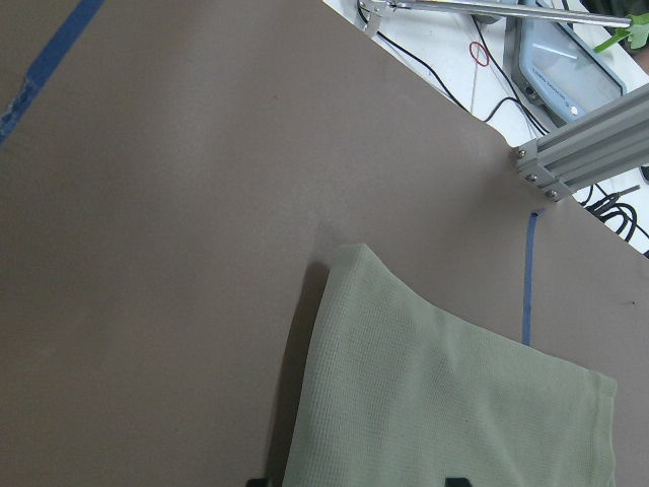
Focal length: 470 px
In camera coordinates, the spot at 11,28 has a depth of 0.242 m.
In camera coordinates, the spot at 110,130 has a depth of 0.255 m.
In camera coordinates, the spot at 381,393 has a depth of 0.304 m.
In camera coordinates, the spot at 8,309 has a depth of 0.206 m.
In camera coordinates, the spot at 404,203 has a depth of 0.367 m.
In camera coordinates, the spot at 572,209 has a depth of 0.509 m.
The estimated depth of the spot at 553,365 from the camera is 0.411 m.
